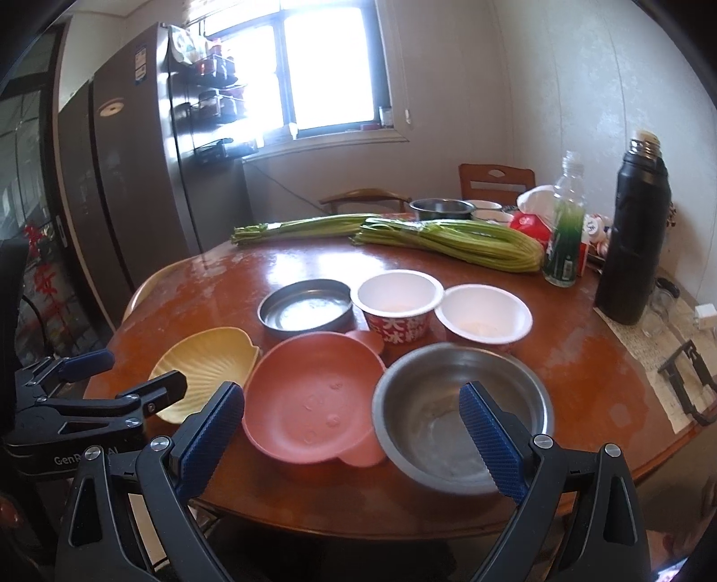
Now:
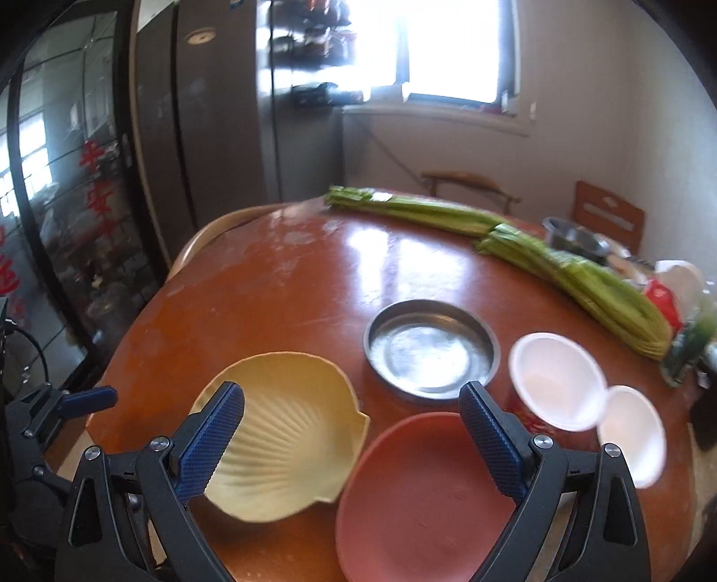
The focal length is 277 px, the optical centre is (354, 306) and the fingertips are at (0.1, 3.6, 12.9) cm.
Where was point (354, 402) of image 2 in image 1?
[250, 342]
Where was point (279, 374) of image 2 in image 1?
[203, 345]
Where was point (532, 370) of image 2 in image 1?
[377, 294]
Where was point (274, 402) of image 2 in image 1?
[202, 362]
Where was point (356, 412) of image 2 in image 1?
[251, 346]
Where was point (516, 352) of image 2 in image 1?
[361, 287]
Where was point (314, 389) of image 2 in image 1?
[227, 346]
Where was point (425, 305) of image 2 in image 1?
[304, 285]
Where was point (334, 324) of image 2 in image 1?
[245, 314]
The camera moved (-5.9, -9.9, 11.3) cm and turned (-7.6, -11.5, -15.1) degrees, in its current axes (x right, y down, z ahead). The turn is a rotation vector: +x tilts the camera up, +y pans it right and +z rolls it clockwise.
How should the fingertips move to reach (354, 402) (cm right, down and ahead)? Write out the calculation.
Match in image 1: (250, 342)
Lens distortion: small
Corrected for the turn = (250, 342) rotated by (7.6, 11.5, 15.1) degrees = (309, 285)
Parallax in y = 285 − 402 = -117 px
Pixels from centre = 285 − 306 = -21 px
Depth = (focal length × move down − pixels from centre × move ahead) ÷ parallax = (277 × (-9.9) − (-21) × 11.3) ÷ (-117) = (-2742.3 − (-237.3)) ÷ (-117) = -2505 ÷ (-117) = 21.4 cm
Right of the camera ≈ 0.0 cm
Down from the camera ≈ 7.7 cm
From the fingertips = (right, down, depth) − fingertips = (0.0, 7.7, 21.4) − (0.1, 3.6, 12.9) = (-0.1, 4.1, 8.5) cm
Would closing now pinch that exact spot? no
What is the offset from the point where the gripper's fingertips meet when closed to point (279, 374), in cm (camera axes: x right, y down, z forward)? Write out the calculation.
Match in image 1: (203, 345)
Lens distortion: noticeable, but triangulation still works here
Corrected for the turn = (203, 345) rotated by (7.6, 11.5, 15.1) degrees = (269, 276)
Parallax in y = 276 − 374 = -98 px
Pixels from centre = 276 − 306 = -30 px
Depth = (focal length × move down − pixels from centre × move ahead) ÷ parallax = (277 × (-9.9) − (-30) × 11.3) ÷ (-98) = (-2742.3 − (-339)) ÷ (-98) = -2403.3 ÷ (-98) = 24.5 cm
Right of the camera ≈ -6.9 cm
Down from the camera ≈ 6.3 cm
From the fingertips = (right, down, depth) − fingertips = (-6.9, 6.3, 24.5) − (0.1, 3.6, 12.9) = (-7.0, 2.7, 11.6) cm
Would closing now pinch that exact spot? no
